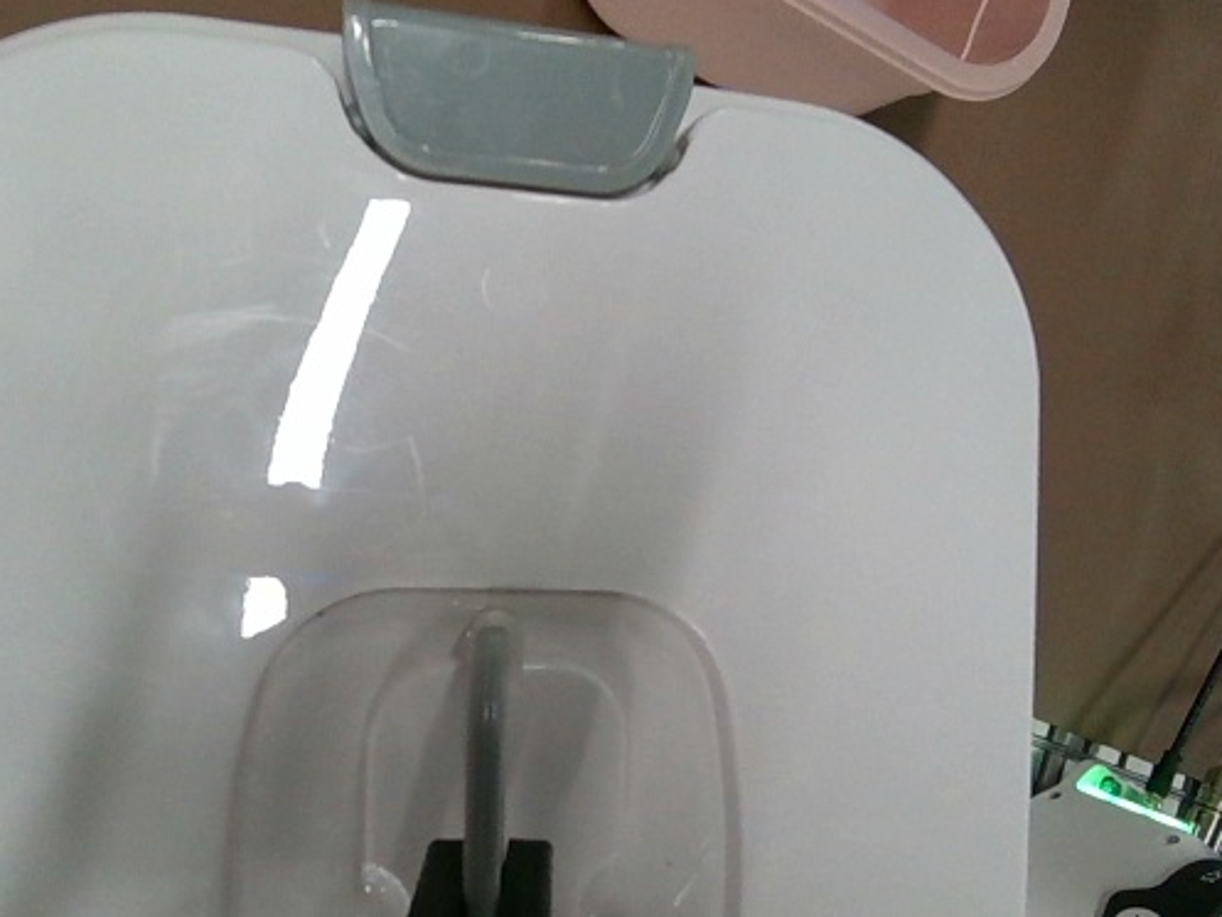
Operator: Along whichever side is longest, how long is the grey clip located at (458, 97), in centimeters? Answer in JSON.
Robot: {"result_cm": 5.6}
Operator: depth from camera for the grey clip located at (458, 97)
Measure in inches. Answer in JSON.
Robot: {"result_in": 6.3}
